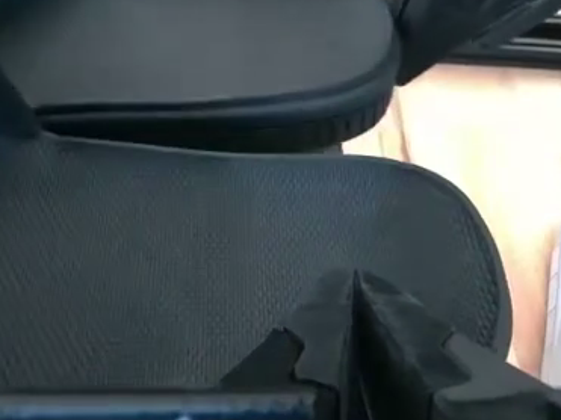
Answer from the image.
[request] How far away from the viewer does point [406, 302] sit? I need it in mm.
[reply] 84 millimeters
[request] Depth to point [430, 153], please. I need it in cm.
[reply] 38.9 centimeters
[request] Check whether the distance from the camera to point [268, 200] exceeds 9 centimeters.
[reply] yes
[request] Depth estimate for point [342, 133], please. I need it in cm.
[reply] 15.5 centimeters
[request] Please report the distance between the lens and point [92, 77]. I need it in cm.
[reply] 15.1 centimeters
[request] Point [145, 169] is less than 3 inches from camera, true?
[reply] no
